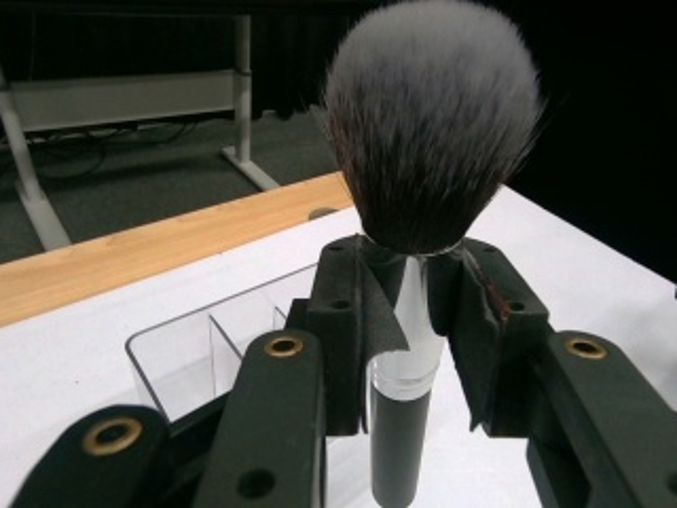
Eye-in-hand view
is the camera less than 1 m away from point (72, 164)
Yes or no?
No

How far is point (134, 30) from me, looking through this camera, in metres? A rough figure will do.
1.70 m

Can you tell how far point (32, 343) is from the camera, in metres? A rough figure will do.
0.33 m

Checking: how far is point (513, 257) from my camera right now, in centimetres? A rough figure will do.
49 cm

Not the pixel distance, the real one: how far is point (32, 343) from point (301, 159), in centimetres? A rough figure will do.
181 cm

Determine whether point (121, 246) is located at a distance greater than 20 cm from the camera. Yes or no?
Yes

